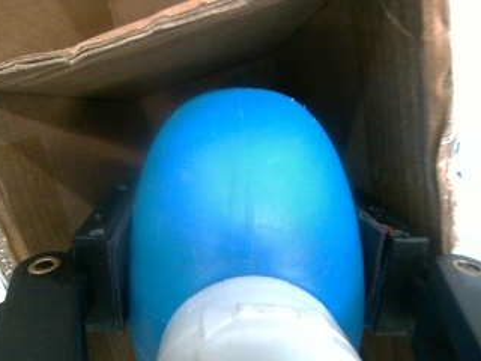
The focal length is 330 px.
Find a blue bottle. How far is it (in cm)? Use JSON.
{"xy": [244, 209], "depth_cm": 6.9}
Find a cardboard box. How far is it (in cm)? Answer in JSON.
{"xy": [45, 109], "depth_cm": 10.0}
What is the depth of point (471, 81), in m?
0.202
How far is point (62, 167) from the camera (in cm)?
10.4
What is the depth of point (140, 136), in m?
0.198
